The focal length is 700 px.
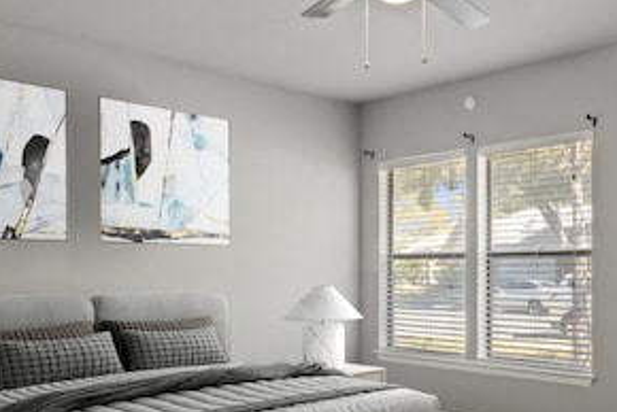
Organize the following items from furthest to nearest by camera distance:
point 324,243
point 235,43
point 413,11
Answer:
point 324,243, point 235,43, point 413,11

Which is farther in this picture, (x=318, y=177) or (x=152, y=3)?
(x=318, y=177)

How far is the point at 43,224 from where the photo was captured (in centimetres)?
483

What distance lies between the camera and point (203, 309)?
5.13 metres

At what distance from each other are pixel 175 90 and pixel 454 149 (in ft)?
6.86

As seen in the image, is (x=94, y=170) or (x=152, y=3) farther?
(x=94, y=170)

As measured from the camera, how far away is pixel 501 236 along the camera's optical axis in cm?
516

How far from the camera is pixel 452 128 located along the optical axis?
18.2 feet

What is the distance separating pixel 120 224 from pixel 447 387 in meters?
2.69

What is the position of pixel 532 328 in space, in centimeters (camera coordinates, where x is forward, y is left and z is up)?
(488, -163, -89)

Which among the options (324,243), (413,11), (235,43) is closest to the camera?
(413,11)

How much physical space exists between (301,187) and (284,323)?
1132 mm

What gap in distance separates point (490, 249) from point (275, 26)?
2214mm

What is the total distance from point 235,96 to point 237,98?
23 millimetres

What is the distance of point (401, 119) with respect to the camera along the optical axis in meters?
6.01

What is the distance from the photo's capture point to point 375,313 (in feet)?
20.0

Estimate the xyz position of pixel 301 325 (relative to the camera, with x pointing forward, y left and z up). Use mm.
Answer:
(5911, 45, -1008)

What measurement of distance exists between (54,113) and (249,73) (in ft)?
4.54

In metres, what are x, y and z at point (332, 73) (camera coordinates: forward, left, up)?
(5.45, -0.21, 0.98)

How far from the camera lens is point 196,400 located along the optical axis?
321 cm

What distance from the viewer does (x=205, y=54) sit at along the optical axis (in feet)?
17.0

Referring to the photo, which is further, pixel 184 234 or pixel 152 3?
pixel 184 234

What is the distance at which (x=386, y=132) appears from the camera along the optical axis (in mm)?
6144
